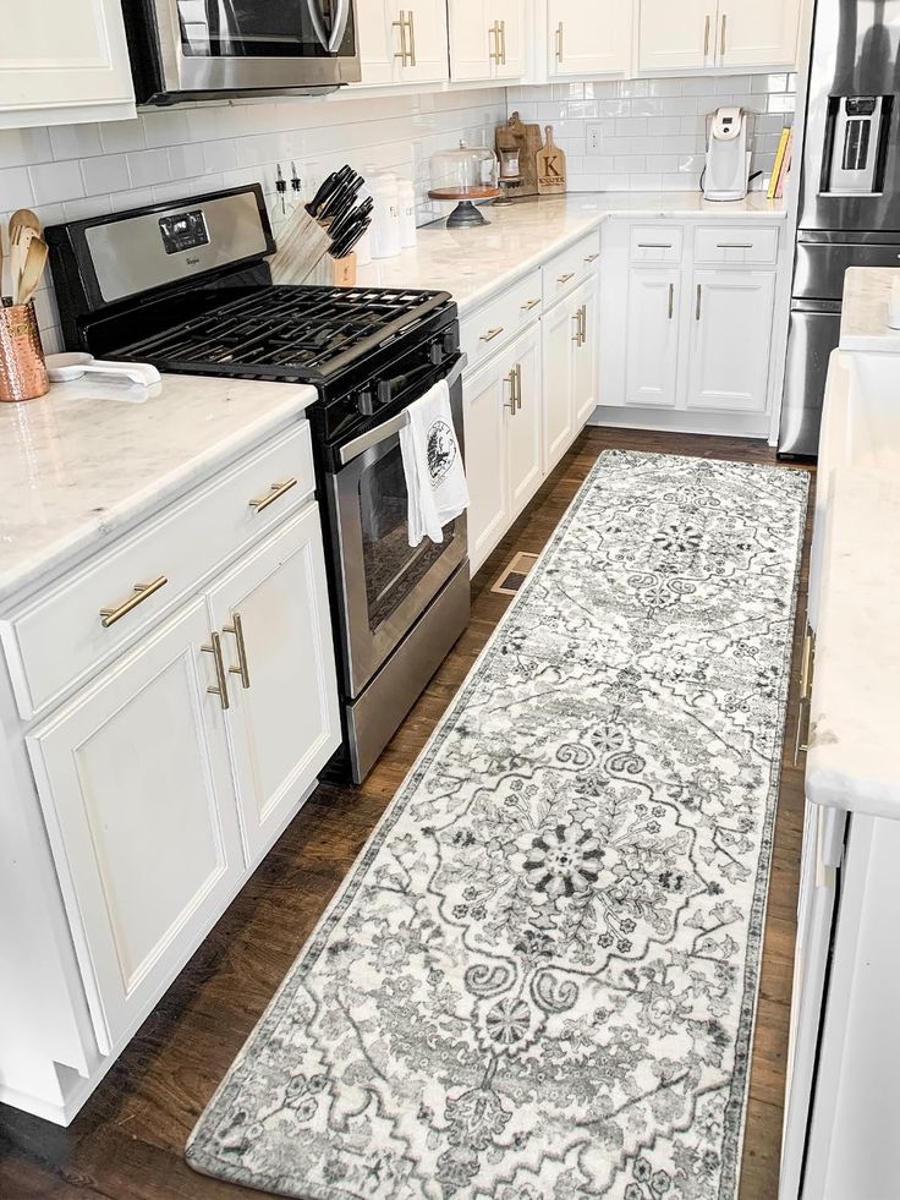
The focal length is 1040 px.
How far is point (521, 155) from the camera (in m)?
4.664
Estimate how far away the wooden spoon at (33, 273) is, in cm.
180.9
